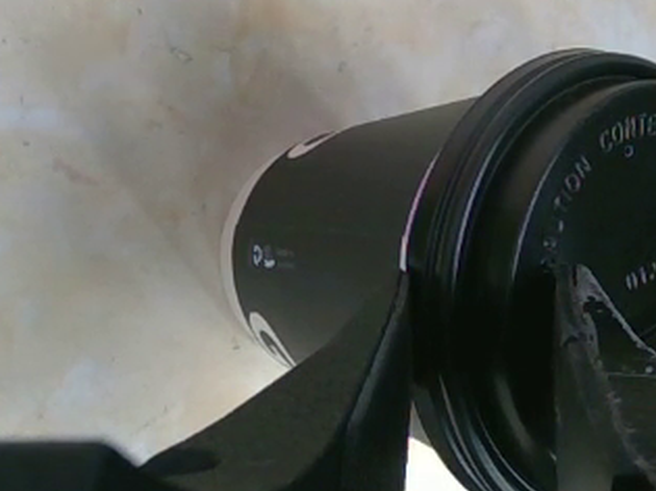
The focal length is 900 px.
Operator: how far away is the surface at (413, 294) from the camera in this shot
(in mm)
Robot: 143 millimetres.
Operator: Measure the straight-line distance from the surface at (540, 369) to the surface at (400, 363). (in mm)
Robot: 38 millimetres.
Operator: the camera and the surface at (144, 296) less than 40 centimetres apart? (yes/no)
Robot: Yes.
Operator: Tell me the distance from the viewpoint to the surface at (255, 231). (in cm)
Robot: 22.5 centimetres.
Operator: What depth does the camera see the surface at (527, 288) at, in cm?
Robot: 14.0 centimetres.
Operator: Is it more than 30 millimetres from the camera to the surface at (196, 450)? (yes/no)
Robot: Yes.
